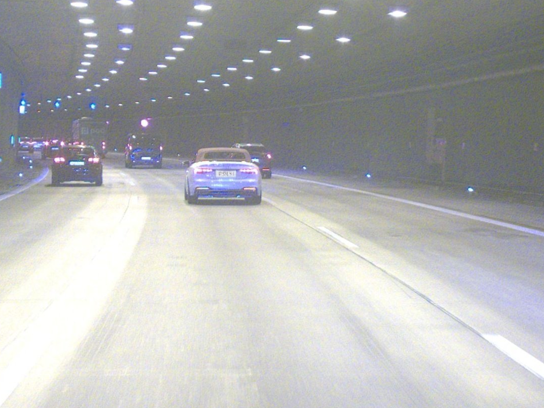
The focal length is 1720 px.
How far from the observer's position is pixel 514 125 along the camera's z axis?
52.1 metres

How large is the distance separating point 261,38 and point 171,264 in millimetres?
38600

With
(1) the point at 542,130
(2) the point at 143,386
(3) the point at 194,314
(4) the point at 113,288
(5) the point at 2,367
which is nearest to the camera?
(2) the point at 143,386

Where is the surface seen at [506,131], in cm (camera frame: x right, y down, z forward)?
(724, -224, 5328)

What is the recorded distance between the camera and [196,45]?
62.5m

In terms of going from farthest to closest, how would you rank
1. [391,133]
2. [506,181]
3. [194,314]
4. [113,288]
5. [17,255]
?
[391,133] > [506,181] > [17,255] > [113,288] > [194,314]

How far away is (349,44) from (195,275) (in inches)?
1636

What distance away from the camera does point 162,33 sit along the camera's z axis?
58807 millimetres

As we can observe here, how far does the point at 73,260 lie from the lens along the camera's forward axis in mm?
22129

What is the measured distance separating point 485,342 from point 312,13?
33.8 metres

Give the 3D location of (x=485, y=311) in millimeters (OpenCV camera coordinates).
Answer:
(1950, 972, 15786)

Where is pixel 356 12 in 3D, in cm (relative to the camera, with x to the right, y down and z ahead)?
(224, -504, 4567)

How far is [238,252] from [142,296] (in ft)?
21.6

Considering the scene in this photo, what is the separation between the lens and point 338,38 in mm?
57501

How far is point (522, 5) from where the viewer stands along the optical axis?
41.4 meters

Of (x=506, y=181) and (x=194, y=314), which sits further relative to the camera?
(x=506, y=181)

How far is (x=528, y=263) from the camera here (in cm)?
2179

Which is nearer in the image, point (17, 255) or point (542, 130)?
point (17, 255)

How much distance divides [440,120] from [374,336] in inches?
2034

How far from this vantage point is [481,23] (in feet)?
157

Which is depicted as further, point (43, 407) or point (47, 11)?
point (47, 11)

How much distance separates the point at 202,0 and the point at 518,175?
1251 cm

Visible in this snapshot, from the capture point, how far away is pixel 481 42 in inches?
2192
